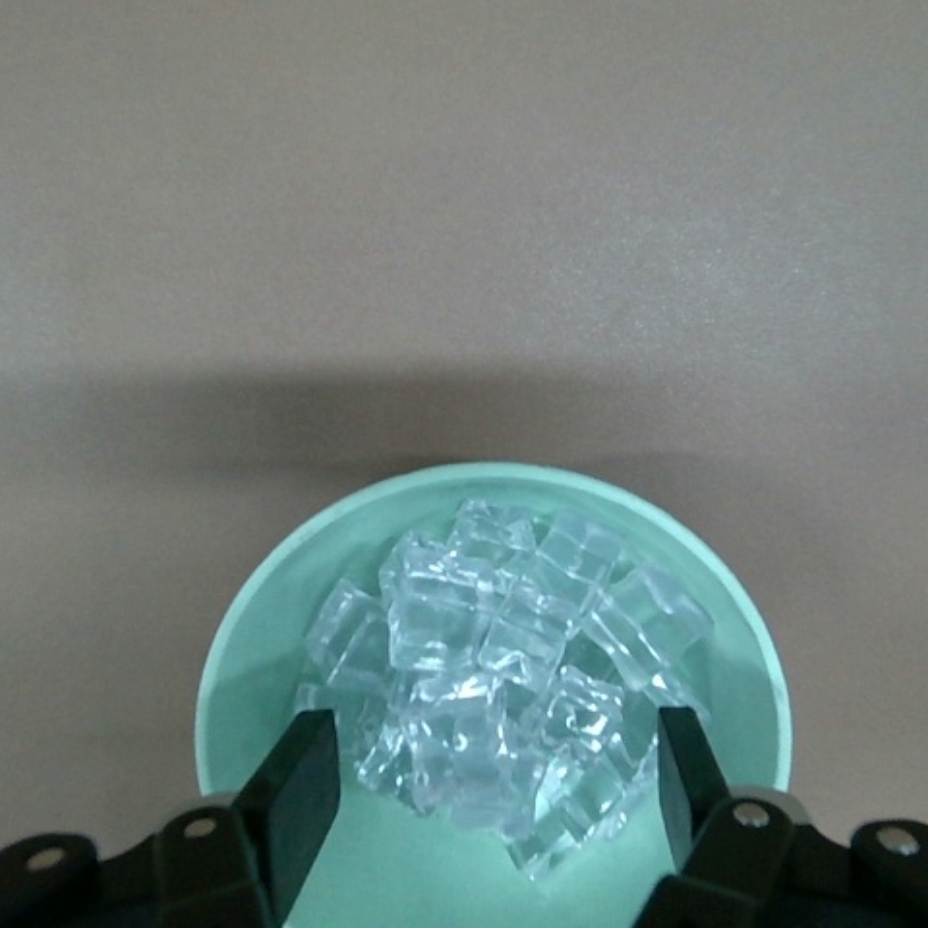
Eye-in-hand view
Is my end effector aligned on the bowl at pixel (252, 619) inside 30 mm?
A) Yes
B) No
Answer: B
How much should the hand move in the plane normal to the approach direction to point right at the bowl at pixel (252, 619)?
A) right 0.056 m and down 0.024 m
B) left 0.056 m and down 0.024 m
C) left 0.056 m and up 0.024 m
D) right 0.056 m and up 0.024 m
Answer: C
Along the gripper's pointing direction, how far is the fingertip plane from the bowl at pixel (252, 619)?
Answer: 0.008 m
